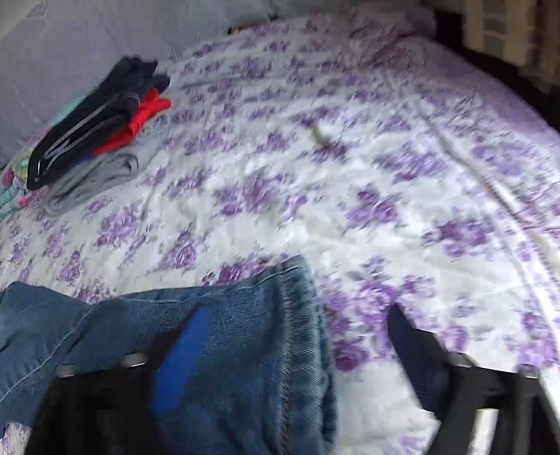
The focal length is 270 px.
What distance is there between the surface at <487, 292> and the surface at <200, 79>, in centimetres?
Approximately 66.0cm.
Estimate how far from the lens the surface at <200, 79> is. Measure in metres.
Approximately 0.544m.
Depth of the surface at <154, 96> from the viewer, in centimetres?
Approximately 38.8cm.
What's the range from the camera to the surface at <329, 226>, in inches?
Approximately 7.7in.
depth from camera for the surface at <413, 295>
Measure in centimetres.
Approximately 14.1cm.
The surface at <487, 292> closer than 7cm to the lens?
No.
